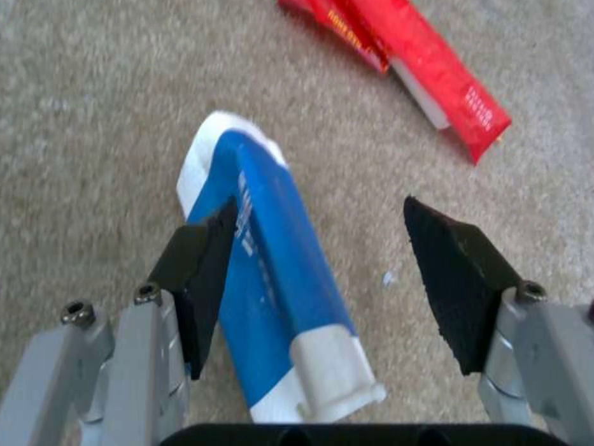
Subtracting the depth of point column 97, row 350 from that of point column 216, row 232 gives 29 millimetres.
The Euclidean distance from point column 97, row 350 to point column 361, row 176 measures 192 millimetres.
Measured in 3D, the distance from point column 216, row 232 to point column 445, row 21 is 324 millimetres.
Point column 91, row 250 and point column 327, row 122 sit about 165 millimetres from each other.
